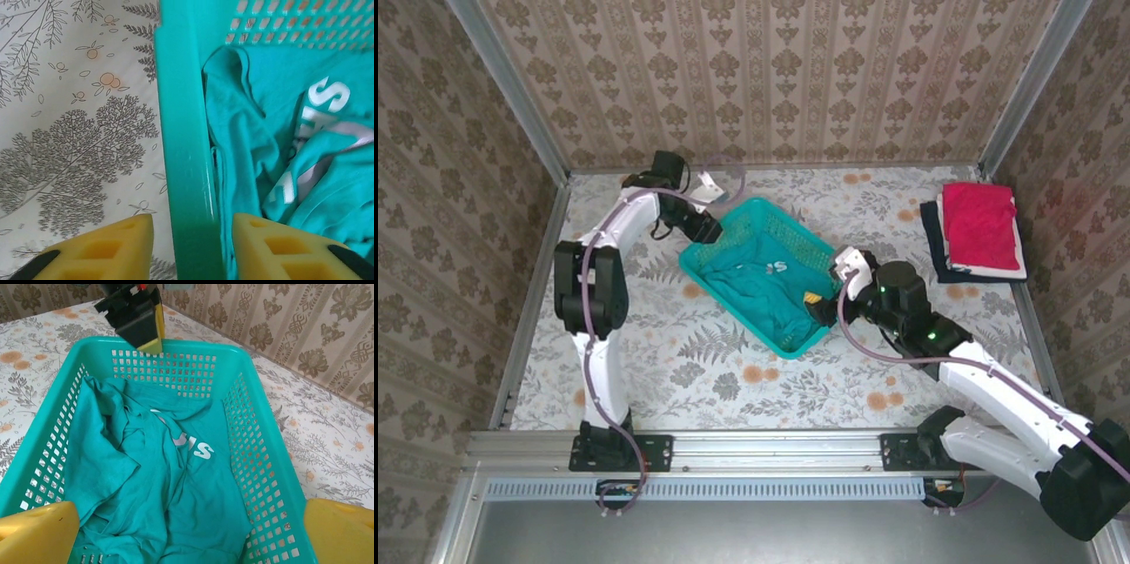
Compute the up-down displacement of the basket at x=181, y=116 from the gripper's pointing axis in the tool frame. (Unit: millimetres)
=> up: 42
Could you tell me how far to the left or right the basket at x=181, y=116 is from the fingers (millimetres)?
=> left: 5
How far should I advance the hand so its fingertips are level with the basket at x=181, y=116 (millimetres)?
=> 12
